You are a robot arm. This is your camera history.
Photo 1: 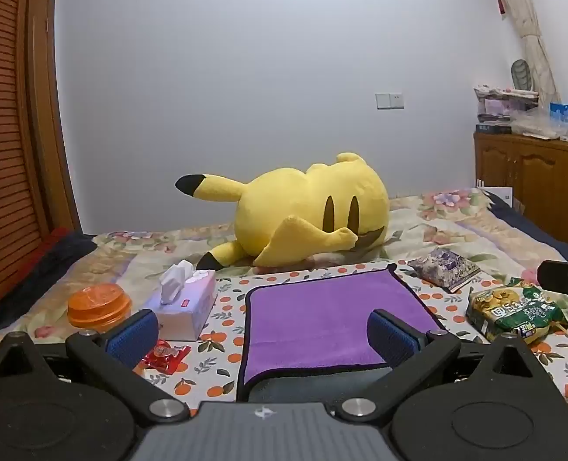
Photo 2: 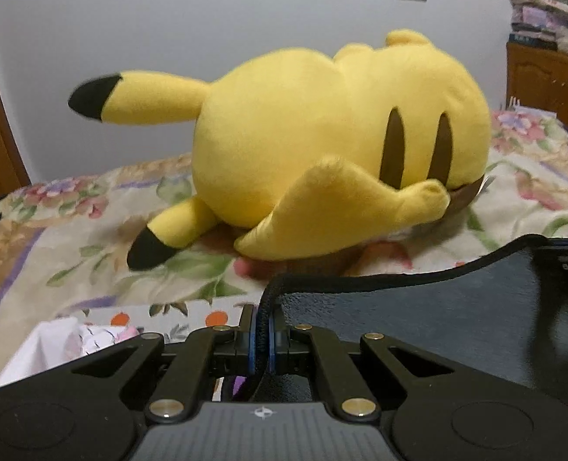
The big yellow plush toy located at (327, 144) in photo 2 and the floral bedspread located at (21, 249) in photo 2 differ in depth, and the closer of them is the big yellow plush toy.
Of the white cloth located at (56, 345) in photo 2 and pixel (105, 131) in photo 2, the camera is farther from pixel (105, 131) in photo 2.
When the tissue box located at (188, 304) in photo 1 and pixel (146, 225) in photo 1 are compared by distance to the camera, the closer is the tissue box located at (188, 304) in photo 1.
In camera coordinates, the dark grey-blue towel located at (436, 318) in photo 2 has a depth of 0.19 meters.
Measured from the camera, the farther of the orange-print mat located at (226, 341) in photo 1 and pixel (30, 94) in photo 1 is pixel (30, 94) in photo 1.
